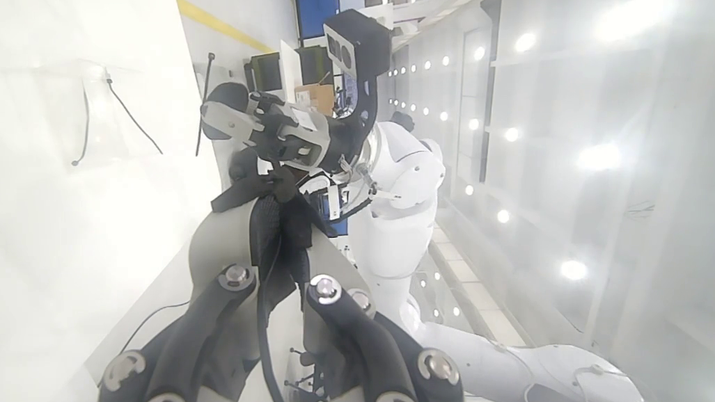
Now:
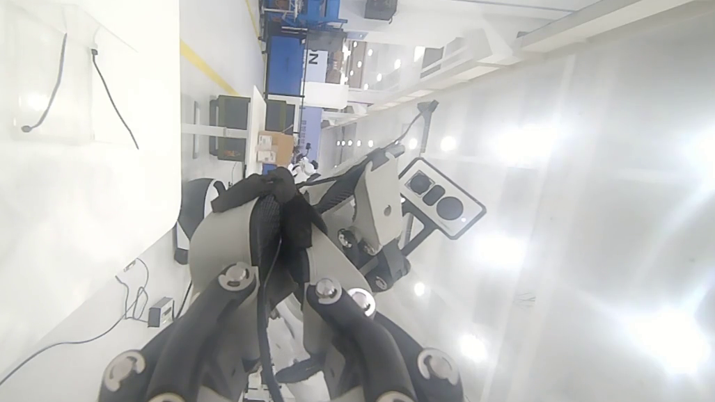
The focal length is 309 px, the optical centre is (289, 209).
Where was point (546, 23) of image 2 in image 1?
out of view
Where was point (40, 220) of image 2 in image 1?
[104, 228]
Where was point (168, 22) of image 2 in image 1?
[168, 23]
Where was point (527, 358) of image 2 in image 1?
[645, 275]
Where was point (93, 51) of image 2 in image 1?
[108, 81]
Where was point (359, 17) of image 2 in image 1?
out of view
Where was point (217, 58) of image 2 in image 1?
[244, 17]
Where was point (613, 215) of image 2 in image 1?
out of view
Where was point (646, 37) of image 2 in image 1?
out of view
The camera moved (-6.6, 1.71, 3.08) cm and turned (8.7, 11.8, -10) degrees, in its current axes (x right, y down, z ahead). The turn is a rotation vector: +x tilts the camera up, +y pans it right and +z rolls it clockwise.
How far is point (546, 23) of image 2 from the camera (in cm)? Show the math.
Match in image 1: out of view, so can't triangulate
Estimated depth ≈ 415.7 cm
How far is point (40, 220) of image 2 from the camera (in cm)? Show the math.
Match in image 1: (104, 228)
Lens distortion: small
Without the rotation = (104, 228) rotated by (-8.7, -11.8, 10) degrees = (-5, 238)
Disparity in x = -5 - 40 = -45 px
Pixels from centre = -5 - 289 = -294 px
Depth = (focal length * move right - pixels from centre * move ahead) / disparity = (309 * (-6.6) - (-294) * 3.08) / (-45) = (-2039.4 - (-905.52)) / (-45) = -1133.88 / (-45) = 25.2 cm
